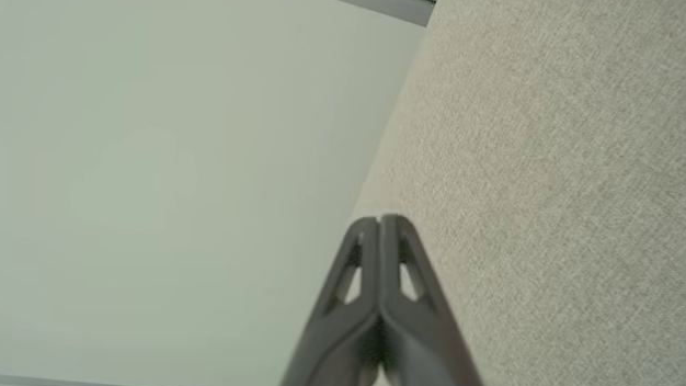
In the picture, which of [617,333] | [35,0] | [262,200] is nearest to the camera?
[617,333]

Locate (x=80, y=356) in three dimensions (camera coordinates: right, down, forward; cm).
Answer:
(-56.4, 35.3, 117.3)

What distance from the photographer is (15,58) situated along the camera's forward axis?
796mm

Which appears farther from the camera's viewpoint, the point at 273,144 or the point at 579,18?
the point at 273,144

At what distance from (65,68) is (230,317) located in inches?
23.26

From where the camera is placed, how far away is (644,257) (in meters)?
0.18

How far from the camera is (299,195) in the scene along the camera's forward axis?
3.224 ft

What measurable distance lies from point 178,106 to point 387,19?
1.169 feet

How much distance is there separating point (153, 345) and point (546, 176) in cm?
111.4

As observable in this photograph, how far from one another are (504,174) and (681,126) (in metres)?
0.10

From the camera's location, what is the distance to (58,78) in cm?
81.9

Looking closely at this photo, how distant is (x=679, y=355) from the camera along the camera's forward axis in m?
0.17

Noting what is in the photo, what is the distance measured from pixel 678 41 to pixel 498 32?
0.436ft

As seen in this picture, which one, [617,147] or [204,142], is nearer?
[617,147]

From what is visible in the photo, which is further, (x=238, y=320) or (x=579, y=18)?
(x=238, y=320)

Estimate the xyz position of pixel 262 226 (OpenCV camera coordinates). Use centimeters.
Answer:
(-15.1, 6.3, 101.6)

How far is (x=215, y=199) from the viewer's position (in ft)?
3.19

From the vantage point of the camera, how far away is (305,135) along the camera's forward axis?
91.3cm

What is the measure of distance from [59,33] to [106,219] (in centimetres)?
34.1

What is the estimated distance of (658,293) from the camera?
0.584ft

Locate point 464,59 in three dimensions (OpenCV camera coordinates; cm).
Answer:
(7.8, -8.6, 34.8)

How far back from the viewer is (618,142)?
0.668 feet

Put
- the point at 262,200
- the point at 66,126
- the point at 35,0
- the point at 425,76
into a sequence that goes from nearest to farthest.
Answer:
1. the point at 425,76
2. the point at 35,0
3. the point at 66,126
4. the point at 262,200
